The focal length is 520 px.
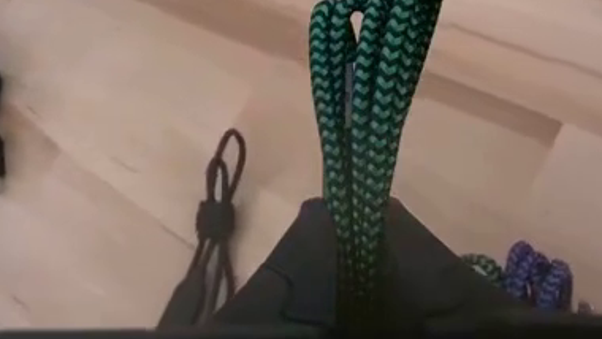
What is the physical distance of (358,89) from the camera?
9.5cm

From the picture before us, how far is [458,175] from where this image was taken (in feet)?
0.787

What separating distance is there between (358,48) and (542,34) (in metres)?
0.186

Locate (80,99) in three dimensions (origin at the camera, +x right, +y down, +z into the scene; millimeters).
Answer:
(-147, -47, 337)

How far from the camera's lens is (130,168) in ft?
1.004

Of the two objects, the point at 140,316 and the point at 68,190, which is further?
the point at 68,190

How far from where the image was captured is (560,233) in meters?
0.220

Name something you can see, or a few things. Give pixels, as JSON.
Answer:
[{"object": "purple cable", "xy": [528, 271]}, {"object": "green braided USB cable", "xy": [376, 51]}]

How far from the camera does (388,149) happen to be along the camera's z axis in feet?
0.306

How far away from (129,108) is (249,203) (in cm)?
10.9

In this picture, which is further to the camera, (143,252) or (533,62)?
(143,252)

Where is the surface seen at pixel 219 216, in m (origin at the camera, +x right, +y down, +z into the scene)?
(-0.042, 0.023, 0.264)

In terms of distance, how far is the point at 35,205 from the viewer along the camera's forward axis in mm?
324

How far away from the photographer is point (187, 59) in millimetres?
313

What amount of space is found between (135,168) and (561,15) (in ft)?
0.798

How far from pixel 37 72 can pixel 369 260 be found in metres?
0.347

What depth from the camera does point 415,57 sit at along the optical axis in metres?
0.093

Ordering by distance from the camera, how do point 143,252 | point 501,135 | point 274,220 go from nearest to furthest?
point 501,135
point 274,220
point 143,252
